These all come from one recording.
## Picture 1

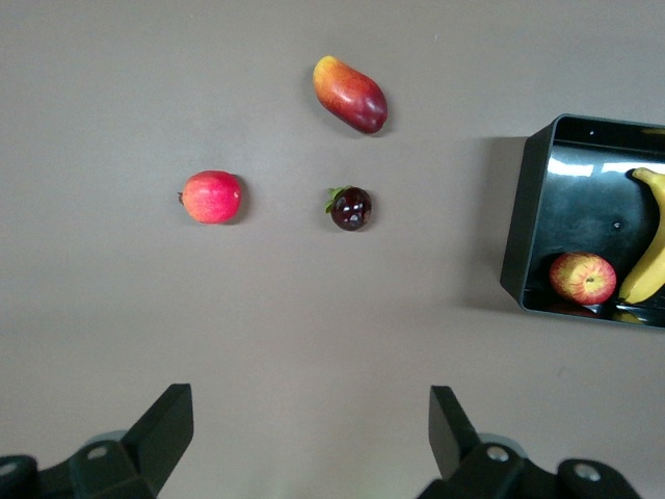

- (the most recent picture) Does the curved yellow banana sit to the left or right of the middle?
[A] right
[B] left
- A
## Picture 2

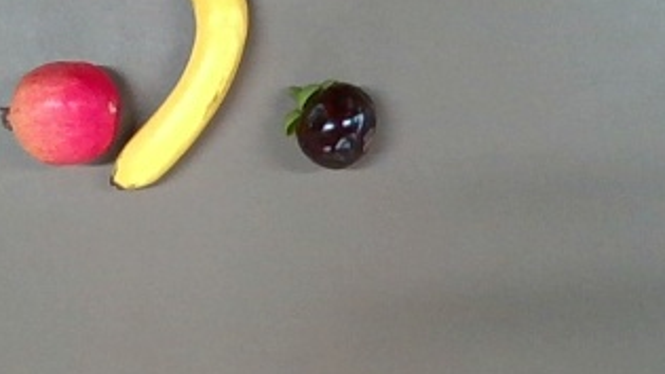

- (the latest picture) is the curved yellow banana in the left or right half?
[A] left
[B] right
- A
